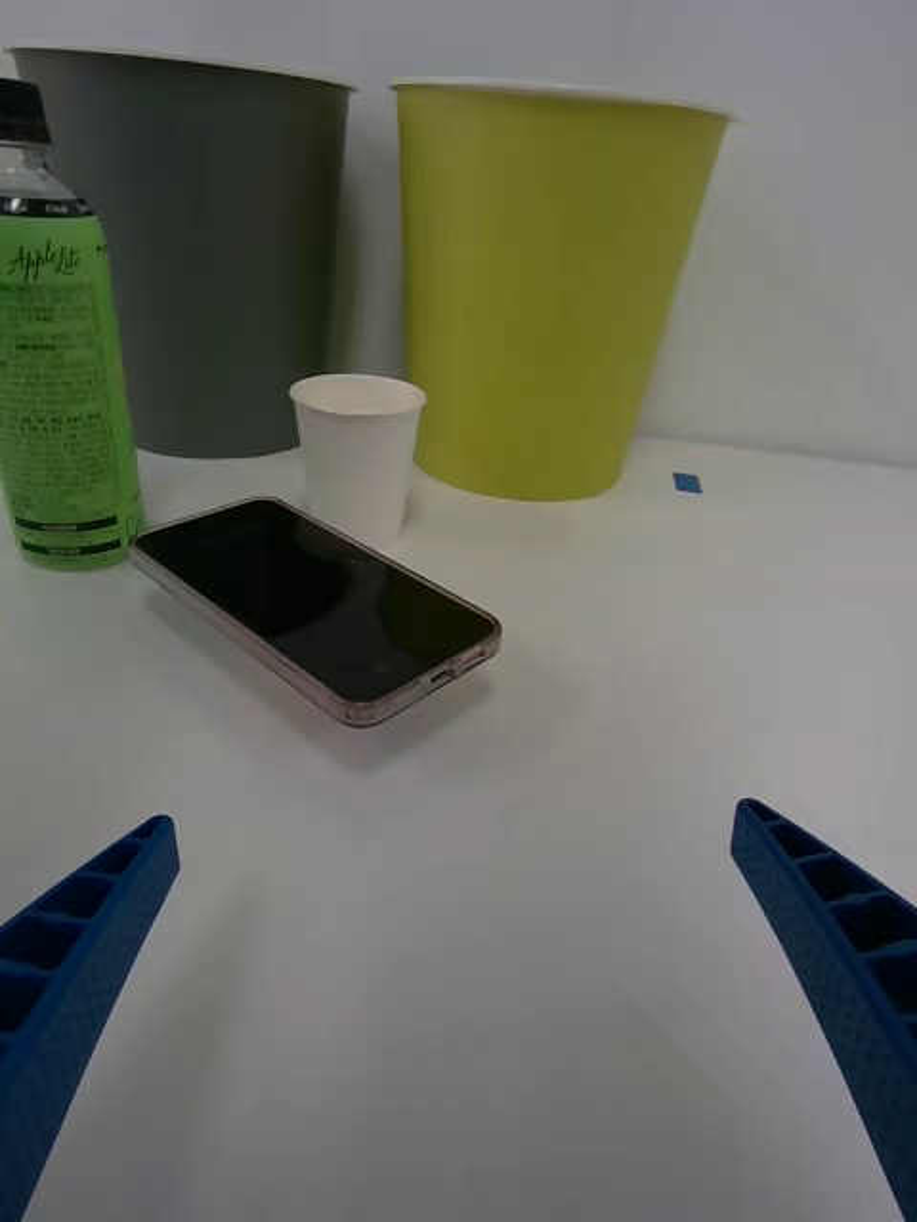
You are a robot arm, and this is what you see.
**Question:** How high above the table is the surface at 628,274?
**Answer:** 14.6 centimetres

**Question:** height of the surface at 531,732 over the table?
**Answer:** 0.0 centimetres

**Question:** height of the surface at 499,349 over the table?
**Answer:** 9.8 centimetres

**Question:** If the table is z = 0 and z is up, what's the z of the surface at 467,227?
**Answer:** 16.2 centimetres

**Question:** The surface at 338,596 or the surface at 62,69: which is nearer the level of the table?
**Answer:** the surface at 338,596

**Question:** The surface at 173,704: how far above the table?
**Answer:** 0.0 centimetres

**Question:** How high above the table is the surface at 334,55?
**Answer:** 25.0 centimetres

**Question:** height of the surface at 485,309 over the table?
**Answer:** 11.9 centimetres

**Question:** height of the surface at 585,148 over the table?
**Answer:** 20.5 centimetres

